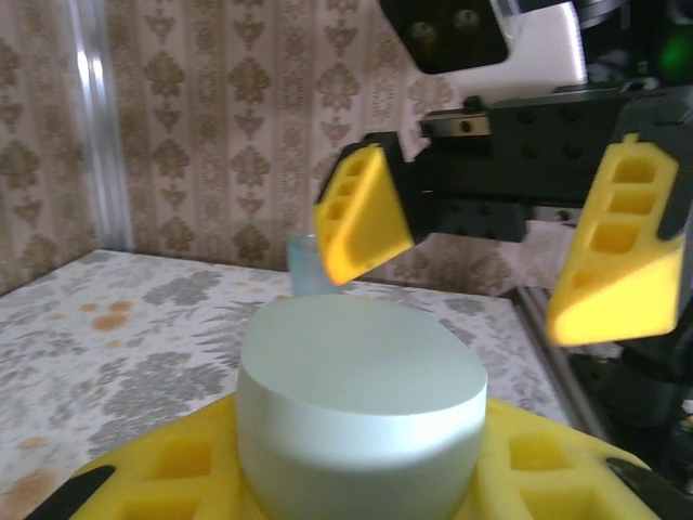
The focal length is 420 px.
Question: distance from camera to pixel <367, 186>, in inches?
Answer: 7.4 in

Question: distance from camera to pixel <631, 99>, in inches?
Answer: 5.5 in

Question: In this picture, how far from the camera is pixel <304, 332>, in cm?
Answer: 7.1 cm

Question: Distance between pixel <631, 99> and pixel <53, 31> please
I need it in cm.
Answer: 76.5 cm

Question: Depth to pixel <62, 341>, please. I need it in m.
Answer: 0.479 m

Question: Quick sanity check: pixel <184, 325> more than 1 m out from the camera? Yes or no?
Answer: no

